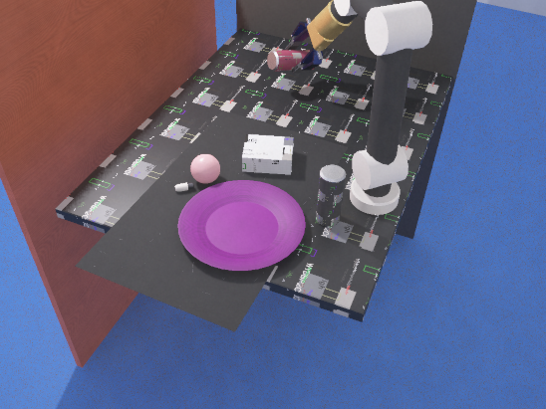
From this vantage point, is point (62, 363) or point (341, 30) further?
point (62, 363)

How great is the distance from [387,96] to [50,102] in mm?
741

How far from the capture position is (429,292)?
199.1 cm

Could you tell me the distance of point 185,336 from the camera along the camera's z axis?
6.065 feet

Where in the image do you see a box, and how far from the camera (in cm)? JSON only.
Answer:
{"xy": [267, 154], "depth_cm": 133.7}

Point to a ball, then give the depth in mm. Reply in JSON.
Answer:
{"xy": [205, 168], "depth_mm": 1280}

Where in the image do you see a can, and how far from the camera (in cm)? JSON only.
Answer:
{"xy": [285, 59], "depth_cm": 151.3}

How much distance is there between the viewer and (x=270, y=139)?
1378 mm

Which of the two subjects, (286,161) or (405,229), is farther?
(405,229)

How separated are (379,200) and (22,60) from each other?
0.79 m

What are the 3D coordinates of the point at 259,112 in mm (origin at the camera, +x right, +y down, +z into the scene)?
(-36, -243, 1535)

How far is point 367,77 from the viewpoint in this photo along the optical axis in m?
1.68

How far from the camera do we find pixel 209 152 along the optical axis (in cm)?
140.9

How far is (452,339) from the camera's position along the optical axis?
185.2 cm

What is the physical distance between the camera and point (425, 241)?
7.101ft

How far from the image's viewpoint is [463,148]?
2580 millimetres

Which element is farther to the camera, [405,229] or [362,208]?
[405,229]

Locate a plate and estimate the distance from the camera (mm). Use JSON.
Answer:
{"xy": [241, 225], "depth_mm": 1226}

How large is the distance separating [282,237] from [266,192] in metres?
0.14

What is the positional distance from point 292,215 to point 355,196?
14.6 cm

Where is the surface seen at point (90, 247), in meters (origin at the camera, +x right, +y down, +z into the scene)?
(-0.505, 0.118, 1.615)
